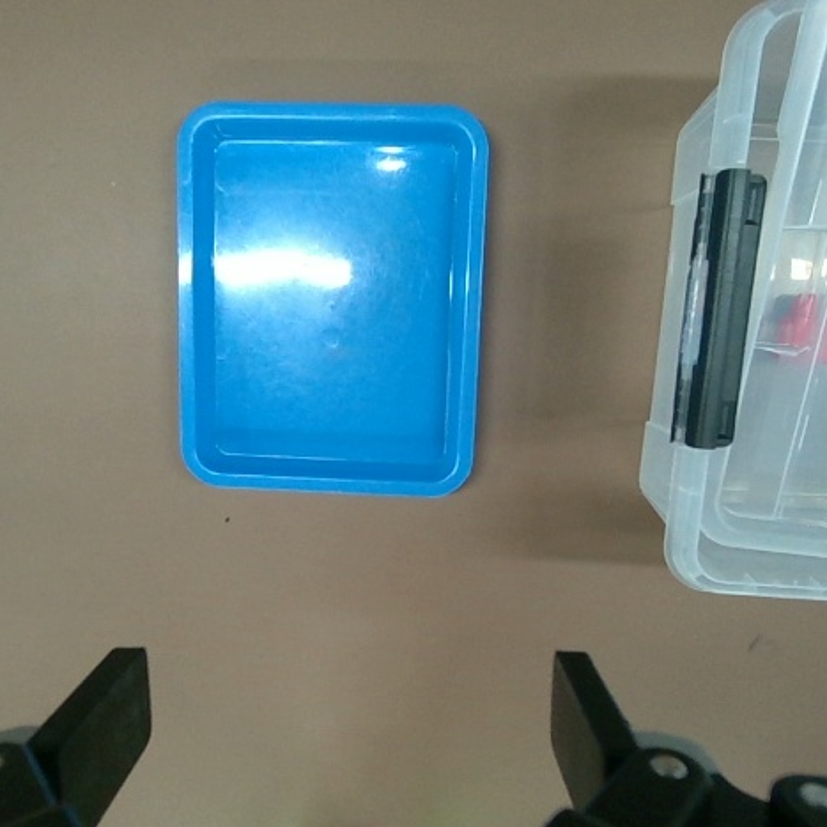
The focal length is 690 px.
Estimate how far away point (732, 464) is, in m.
0.624
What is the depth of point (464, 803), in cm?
70.0
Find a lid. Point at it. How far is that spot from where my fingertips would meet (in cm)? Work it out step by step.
Where the fingertips would meet: pixel (350, 692), depth ≈ 16.4 cm
Lid: pixel (330, 220), depth ≈ 61.0 cm
Forward = object depth − fingertip depth = 61.0 − 16.4 = 44.6 cm
Right of the fingertips ≈ -4.6 cm
Down from the fingertips ≈ -25.1 cm
Distance = √(forward² + right² + down²) = √(44.6² + (-4.6)² + (-25.1)²) = 51.4 cm
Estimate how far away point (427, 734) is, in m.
0.689
